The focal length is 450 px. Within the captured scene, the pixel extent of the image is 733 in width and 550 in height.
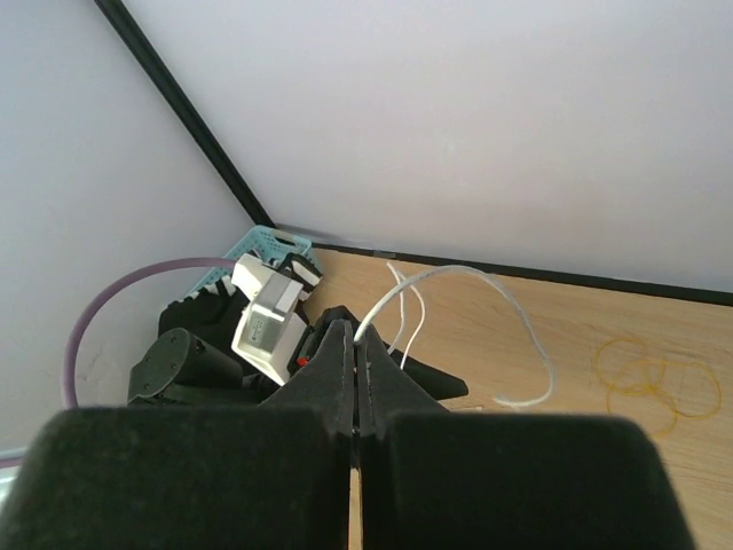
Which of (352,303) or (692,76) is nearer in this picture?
(692,76)

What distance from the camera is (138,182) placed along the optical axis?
0.907 m

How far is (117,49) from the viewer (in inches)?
33.08

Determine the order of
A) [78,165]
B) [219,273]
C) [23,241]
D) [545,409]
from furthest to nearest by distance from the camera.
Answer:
[219,273], [78,165], [23,241], [545,409]

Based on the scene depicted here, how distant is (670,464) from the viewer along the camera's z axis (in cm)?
51.0

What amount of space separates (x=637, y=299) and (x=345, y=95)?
541mm

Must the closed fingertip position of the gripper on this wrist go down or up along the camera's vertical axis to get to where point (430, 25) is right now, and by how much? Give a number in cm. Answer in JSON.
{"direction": "up", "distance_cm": 32.7}

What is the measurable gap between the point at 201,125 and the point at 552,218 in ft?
2.451

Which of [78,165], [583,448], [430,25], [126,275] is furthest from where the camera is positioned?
[126,275]

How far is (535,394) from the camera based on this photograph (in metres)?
0.629

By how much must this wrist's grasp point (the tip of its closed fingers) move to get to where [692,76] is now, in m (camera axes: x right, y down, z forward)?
(0.337, -0.224, 0.307)

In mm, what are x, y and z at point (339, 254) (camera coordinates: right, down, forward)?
(-67, -52, 1017)

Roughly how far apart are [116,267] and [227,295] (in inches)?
9.29

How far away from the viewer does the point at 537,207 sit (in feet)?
2.279

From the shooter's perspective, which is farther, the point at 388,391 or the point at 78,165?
the point at 78,165

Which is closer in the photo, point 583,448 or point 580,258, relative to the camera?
point 583,448

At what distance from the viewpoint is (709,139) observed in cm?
49.4

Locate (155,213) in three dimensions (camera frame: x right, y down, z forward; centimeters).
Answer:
(-45.1, -13.5, 94.3)

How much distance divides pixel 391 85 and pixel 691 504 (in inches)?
24.92

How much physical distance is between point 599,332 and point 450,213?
0.312 m

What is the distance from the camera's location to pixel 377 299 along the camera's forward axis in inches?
34.36

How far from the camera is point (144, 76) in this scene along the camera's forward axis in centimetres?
88.8

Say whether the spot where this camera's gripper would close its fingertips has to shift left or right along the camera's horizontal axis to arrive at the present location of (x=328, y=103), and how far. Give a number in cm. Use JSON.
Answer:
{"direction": "left", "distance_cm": 6.2}

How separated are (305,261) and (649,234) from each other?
2.003 ft

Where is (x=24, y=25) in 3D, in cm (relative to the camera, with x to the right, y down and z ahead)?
(-55.9, -40.9, 72.5)

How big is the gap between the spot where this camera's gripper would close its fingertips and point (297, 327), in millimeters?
201

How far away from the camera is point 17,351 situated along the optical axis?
30.48 inches
